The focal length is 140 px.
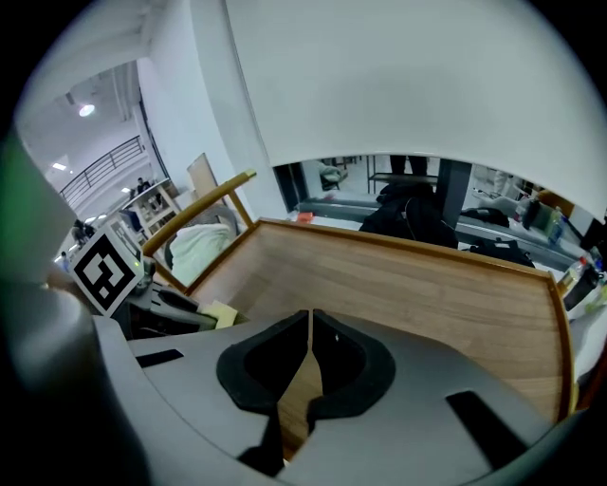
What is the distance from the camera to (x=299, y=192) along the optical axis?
101.3 cm

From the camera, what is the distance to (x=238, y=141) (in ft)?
1.93

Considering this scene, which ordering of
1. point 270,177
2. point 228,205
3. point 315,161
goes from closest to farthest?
point 270,177 → point 228,205 → point 315,161

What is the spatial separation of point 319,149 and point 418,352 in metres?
0.67

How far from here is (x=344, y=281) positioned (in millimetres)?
193

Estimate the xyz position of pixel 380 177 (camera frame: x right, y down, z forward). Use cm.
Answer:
(63.8, -57.8, 116.9)

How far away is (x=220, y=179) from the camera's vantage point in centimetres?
76.9

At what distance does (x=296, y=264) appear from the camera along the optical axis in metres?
0.24

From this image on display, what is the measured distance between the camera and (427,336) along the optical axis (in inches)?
4.33

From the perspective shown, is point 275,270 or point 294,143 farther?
point 294,143

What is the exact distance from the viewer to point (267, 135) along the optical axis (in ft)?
2.05

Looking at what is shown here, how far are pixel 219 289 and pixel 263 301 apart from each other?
0.11 metres

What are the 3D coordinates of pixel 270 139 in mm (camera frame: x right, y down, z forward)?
(-206, -530, 636)

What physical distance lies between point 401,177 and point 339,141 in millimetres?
952

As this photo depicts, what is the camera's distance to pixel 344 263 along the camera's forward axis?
0.706 ft

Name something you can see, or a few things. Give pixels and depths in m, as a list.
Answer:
- cloth (221, 314): 0.175 m

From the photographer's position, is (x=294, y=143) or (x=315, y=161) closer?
(x=294, y=143)

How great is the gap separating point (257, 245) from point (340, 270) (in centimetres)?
19.8
